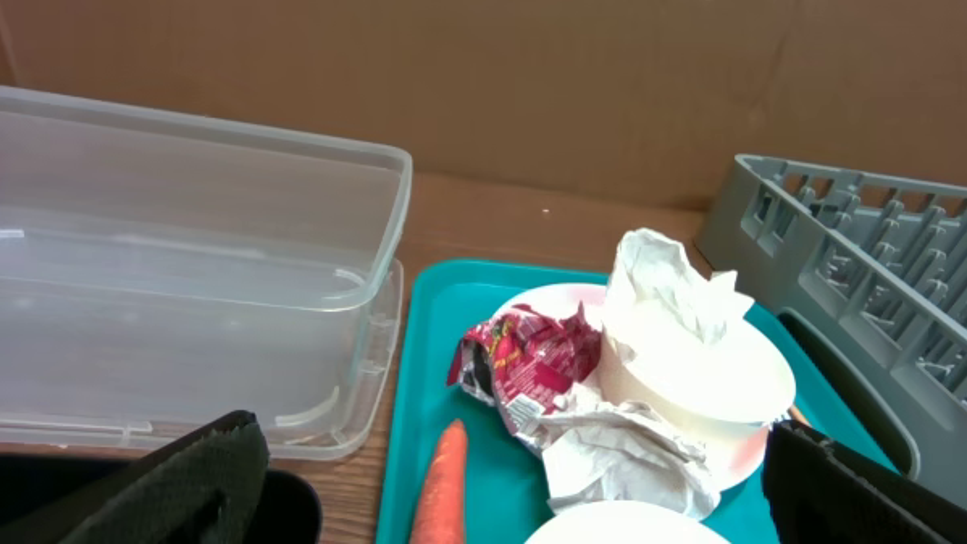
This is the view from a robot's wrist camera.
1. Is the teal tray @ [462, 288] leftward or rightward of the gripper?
left
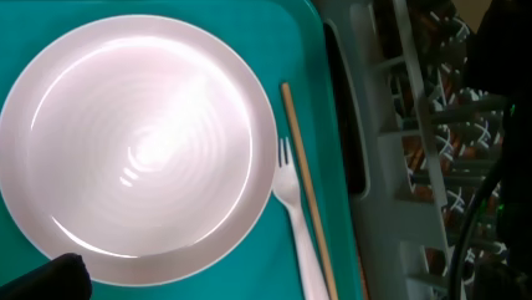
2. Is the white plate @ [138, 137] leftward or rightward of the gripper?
left
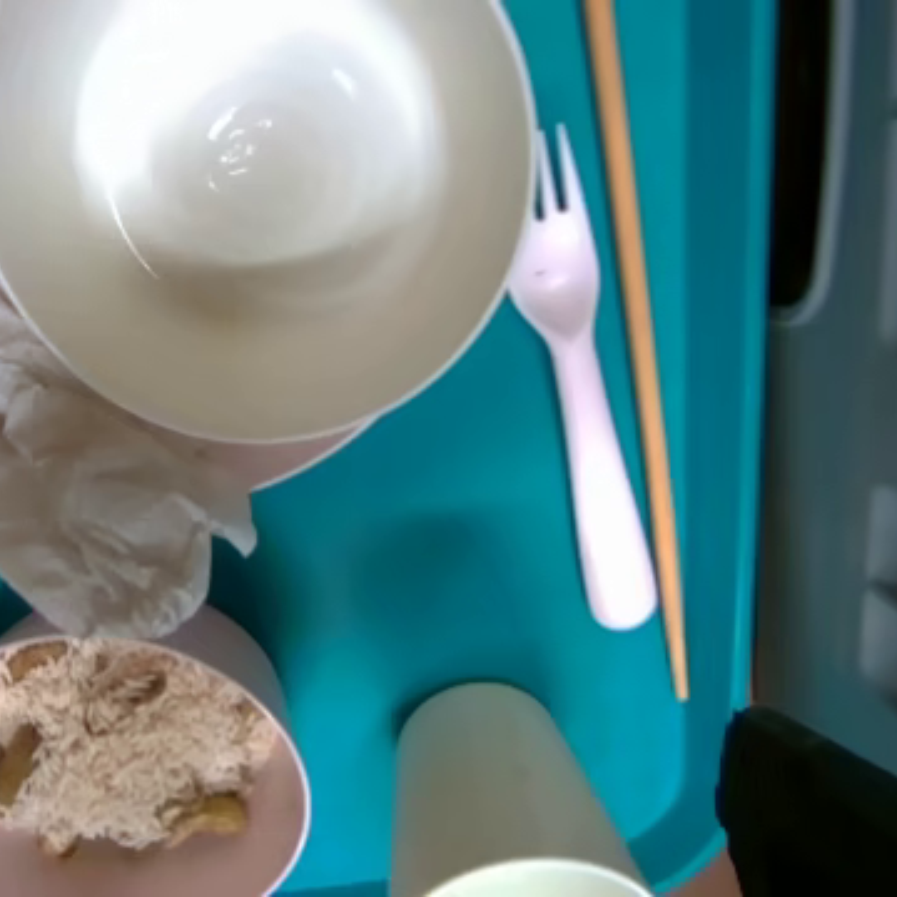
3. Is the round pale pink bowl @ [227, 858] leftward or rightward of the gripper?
left
